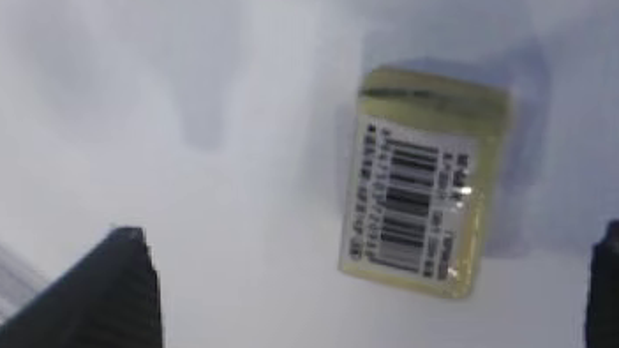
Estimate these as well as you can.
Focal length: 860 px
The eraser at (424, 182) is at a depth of 12.9 cm.
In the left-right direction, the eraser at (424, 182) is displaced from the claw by 0.9 cm right.
